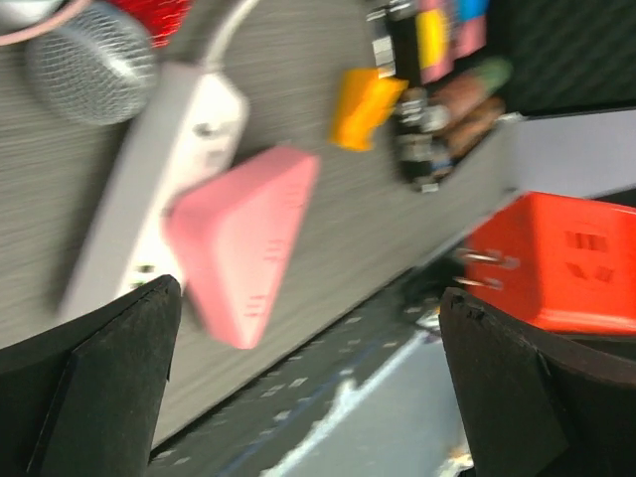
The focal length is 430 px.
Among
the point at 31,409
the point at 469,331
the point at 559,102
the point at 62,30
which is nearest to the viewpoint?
the point at 31,409

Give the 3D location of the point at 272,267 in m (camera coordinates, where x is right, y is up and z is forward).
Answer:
(-0.032, -0.021, 0.309)

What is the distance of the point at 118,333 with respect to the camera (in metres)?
0.099

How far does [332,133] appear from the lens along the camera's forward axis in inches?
14.88

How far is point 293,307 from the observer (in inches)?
15.46

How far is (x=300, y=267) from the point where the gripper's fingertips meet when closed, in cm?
23.8

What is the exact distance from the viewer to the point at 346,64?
1.218 feet

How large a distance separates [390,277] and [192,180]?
0.323 metres

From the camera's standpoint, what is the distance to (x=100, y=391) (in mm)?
91

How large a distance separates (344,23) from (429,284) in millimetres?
347

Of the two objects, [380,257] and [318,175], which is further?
[380,257]

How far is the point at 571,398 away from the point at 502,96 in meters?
0.553

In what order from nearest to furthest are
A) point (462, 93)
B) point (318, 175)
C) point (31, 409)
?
point (31, 409) → point (318, 175) → point (462, 93)

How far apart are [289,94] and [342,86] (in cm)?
6.5

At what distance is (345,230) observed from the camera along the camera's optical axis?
42.5 centimetres

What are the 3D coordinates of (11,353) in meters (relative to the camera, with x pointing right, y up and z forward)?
(-0.058, -0.022, 0.081)

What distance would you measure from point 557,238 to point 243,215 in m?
0.160

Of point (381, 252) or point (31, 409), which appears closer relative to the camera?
point (31, 409)

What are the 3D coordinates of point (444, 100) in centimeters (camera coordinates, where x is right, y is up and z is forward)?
(12.8, 13.9, 43.1)

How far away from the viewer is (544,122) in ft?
2.421

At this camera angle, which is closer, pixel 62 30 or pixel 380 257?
pixel 62 30

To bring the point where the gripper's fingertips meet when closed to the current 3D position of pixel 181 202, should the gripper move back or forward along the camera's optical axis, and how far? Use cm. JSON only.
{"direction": "forward", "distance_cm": 8.1}

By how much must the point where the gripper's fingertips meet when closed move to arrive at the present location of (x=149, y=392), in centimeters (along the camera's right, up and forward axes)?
(-4.4, -2.4, -3.1)

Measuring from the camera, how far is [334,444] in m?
0.497

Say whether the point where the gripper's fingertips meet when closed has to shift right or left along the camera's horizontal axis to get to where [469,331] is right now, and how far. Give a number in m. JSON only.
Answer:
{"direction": "right", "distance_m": 0.044}

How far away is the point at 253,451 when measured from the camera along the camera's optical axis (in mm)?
392

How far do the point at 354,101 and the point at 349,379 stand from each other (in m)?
0.303
